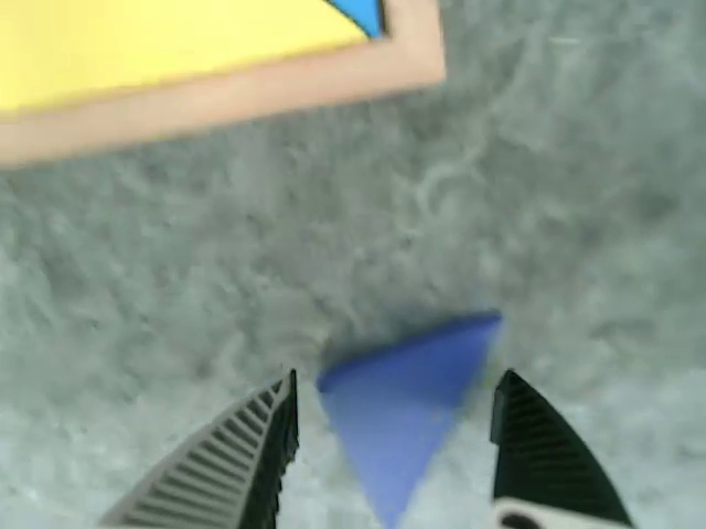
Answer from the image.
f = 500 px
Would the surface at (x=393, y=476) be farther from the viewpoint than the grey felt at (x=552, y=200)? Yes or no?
yes
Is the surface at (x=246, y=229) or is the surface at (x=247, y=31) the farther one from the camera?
The surface at (x=246, y=229), by depth.
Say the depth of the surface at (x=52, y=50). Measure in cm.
It's roughly 10.2 centimetres from the lens.
